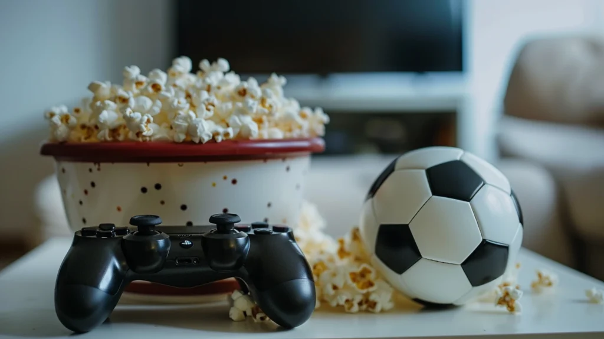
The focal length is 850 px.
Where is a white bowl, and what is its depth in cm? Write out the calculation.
Pixel: (181, 183)
Edge pixels: (60, 186), (304, 176)
Apparent span = √((304 - 60)² + (186 - 176)²) = 244 px
Physical span ≈ 17.7 cm
Depth = focal length × physical span / apparent span = 850 × 17.7 / 244 = 61.7 cm
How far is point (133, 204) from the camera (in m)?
0.61
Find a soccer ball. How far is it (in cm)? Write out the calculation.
Pixel: (442, 225)
Edge pixels: (371, 188), (514, 264)
Apparent span = √((514 - 371)² + (264 - 188)²) = 162 px
Physical span ≈ 11.3 cm
Depth = focal length × physical span / apparent span = 850 × 11.3 / 162 = 59.3 cm
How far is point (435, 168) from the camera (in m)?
0.61
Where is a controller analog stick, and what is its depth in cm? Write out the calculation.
Pixel: (225, 243)
Edge pixels: (225, 213), (225, 271)
Apparent span = 271 - 213 = 58 px
Physical span ≈ 3.7 cm
Depth = focal length × physical span / apparent span = 850 × 3.7 / 58 = 54.2 cm
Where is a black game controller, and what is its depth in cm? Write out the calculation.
Pixel: (183, 266)
Edge pixels: (59, 268), (308, 264)
Apparent span = √((308 - 59)² + (268 - 264)²) = 249 px
Physical span ≈ 16.1 cm
Depth = focal length × physical span / apparent span = 850 × 16.1 / 249 = 55.0 cm
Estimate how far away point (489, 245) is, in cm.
58.6
